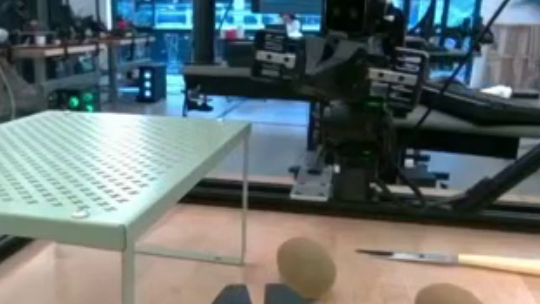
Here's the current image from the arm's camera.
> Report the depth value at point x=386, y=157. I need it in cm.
roughly 76.3 centimetres
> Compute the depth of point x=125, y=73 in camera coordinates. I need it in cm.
roughly 447.3 centimetres
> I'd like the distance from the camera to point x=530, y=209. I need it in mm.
roughly 767 millimetres
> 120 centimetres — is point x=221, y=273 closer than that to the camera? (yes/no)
yes
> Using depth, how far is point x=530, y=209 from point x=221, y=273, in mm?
roughly 434 millimetres
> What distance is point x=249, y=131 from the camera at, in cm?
roughly 56.4 centimetres
